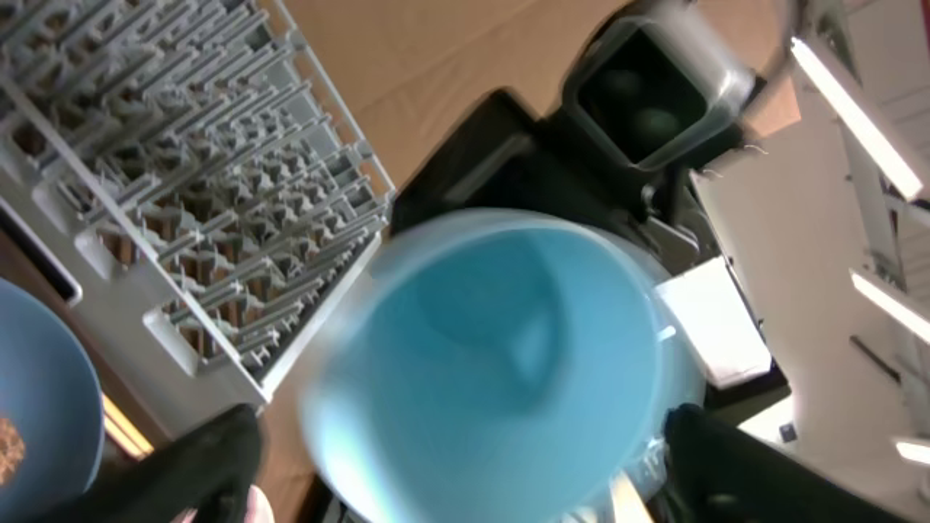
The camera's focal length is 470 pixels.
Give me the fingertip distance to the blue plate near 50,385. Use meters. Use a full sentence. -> Right now, the blue plate near 50,385 is 0.352 m from the gripper tips.
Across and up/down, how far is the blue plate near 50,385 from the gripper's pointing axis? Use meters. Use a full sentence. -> Move the gripper 0.276 m to the left and 0.137 m down.
